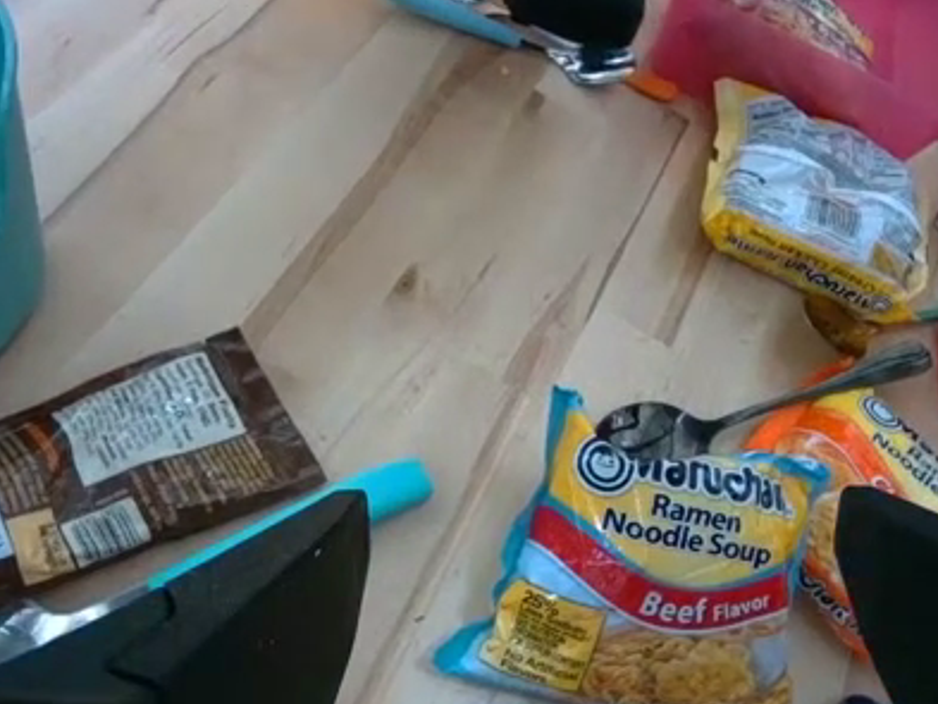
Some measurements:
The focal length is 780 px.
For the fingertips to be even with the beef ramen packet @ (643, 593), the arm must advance 14 centimeters.
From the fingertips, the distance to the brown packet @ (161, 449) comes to 23 centimeters.
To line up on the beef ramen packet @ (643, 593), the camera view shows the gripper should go down.
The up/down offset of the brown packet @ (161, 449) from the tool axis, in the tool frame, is 7 centimeters down.
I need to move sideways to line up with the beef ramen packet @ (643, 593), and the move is 3 centimeters to the right.
